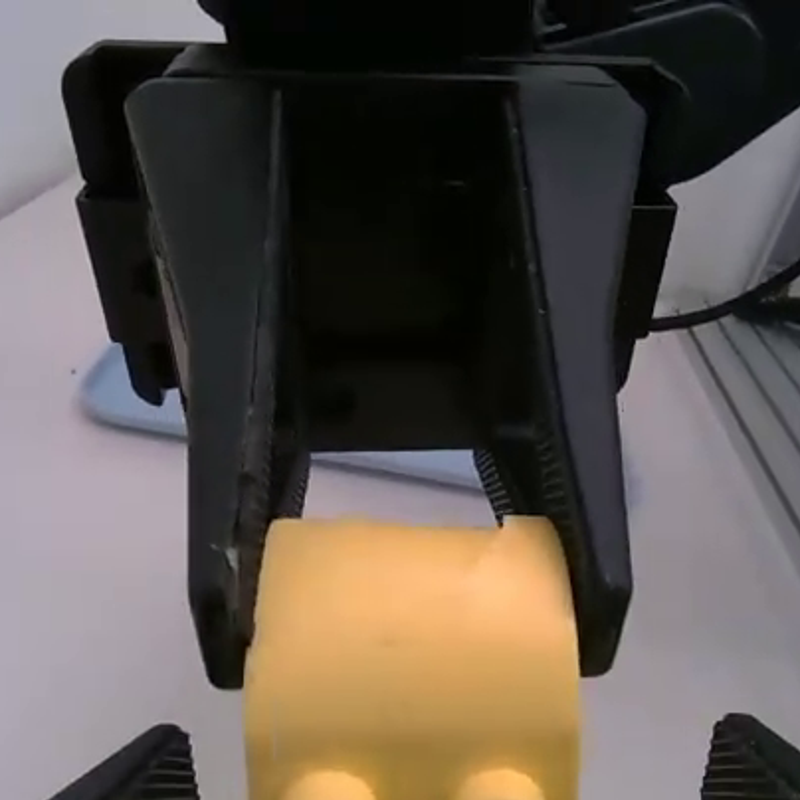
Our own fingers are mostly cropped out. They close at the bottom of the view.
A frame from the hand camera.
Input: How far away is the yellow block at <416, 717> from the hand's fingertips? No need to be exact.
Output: That's about 1 in.
